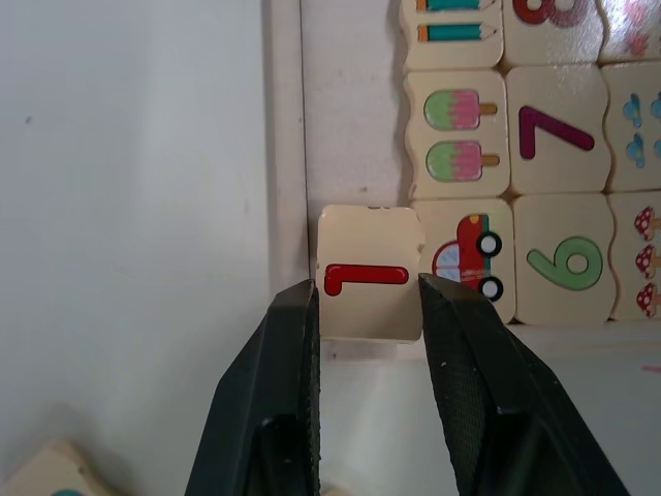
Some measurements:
Prompt: Q: distance between the surface at (x=377, y=94) and the surface at (x=543, y=76)? Report lengths in cm. Round it.
Response: 5cm

Prompt: How far away does the surface at (x=543, y=76) sit from the point where this was shot? Report lengths in cm. Round it.
Response: 11cm

Prompt: Quick one: depth of the surface at (x=192, y=56)? Report lengths in cm. Round it.
Response: 12cm

Prompt: How much distance separates the camera from the surface at (x=153, y=230)? Report lengths in cm. Round it.
Response: 12cm

Prompt: Tell me how far into the scene the surface at (x=131, y=438) sits, measured from the camera. Report lengths in cm. Round it.
Response: 12cm

Prompt: what is distance of the surface at (x=377, y=94) to the camera
Report lengths in cm. Round it.
Response: 11cm

Prompt: Length of the straight line joining the surface at (x=153, y=230) and the surface at (x=192, y=56)? Report lengths in cm. Round it.
Response: 5cm

